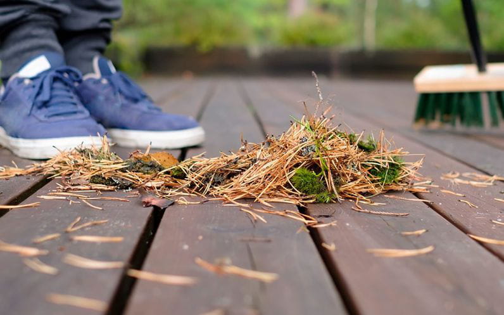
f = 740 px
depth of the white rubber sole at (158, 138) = 4 ft
